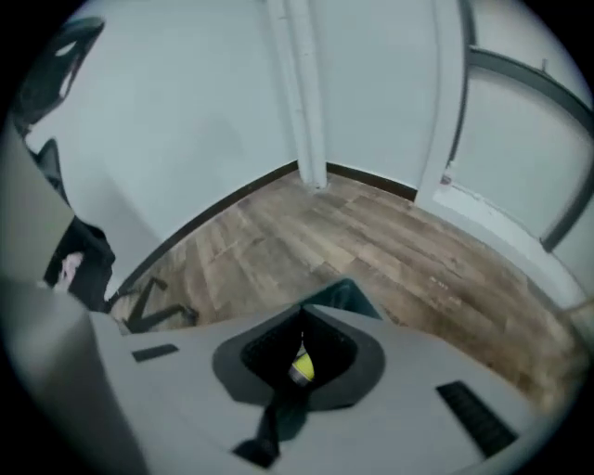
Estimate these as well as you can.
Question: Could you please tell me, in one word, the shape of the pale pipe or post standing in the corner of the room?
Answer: Cylindrical

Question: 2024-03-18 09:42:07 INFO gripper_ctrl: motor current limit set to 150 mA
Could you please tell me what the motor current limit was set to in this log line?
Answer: 150 mA

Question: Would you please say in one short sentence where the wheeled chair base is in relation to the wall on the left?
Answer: The chair base is next to the left wall.

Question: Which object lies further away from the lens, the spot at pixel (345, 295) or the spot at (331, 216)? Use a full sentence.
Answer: Between the spot at pixel (345, 295) and the spot at (331, 216), the one lying at greater depth is the spot at (331, 216).

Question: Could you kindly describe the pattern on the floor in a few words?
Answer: Brown wood-grain planks

